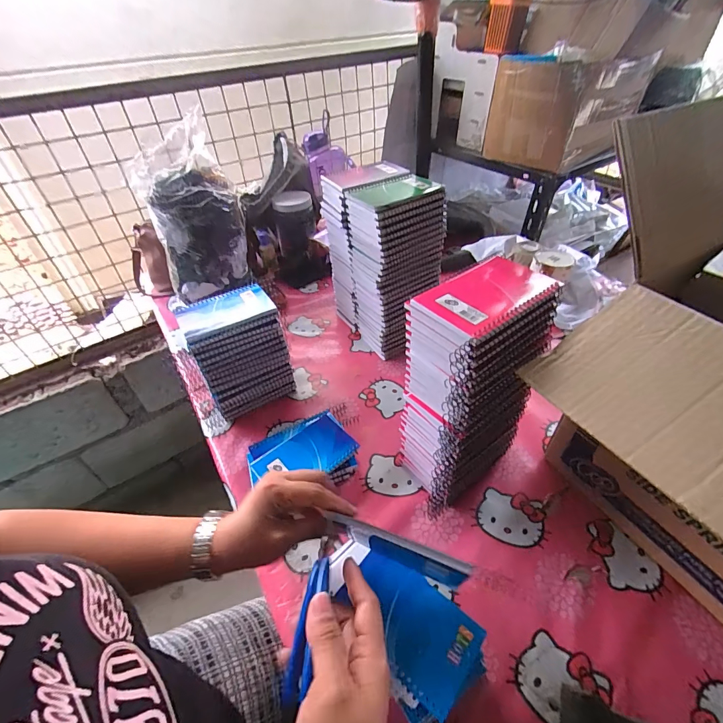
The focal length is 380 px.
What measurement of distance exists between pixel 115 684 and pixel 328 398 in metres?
0.465

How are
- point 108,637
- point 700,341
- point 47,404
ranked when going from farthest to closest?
point 47,404 → point 700,341 → point 108,637

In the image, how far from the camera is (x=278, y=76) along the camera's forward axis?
0.910 meters

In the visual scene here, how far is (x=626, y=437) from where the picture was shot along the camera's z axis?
10.83 inches

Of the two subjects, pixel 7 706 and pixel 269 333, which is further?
pixel 269 333

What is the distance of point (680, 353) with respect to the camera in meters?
0.299

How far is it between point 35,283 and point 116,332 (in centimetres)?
21.1

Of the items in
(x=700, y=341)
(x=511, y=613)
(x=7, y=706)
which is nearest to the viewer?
(x=7, y=706)

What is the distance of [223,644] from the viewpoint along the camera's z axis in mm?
429

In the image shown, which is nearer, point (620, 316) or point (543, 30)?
point (620, 316)

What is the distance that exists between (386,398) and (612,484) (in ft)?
1.096

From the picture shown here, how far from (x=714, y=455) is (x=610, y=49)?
0.971m

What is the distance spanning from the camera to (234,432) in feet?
2.000

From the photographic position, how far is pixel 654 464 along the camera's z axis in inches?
10.24

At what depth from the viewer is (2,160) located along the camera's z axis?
0.734 m

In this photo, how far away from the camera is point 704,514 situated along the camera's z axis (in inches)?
9.26

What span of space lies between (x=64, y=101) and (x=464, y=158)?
36.64 inches

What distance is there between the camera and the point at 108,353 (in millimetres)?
1051

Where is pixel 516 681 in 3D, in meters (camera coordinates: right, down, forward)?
(0.153, 0.315, 0.370)

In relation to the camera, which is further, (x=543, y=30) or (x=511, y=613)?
(x=543, y=30)

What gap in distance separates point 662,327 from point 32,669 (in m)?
0.469

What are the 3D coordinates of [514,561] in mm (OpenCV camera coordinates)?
(183, 240, 451)

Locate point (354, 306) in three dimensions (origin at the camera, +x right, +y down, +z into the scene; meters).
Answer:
(-0.014, -0.108, 0.742)
